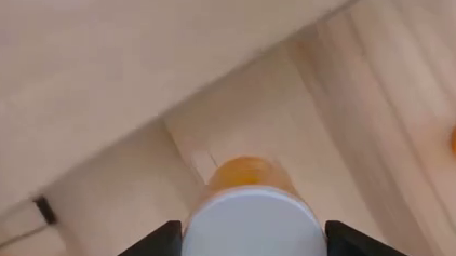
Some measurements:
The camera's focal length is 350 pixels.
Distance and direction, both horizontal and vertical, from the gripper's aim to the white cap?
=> left by 0.1cm, down by 0.7cm
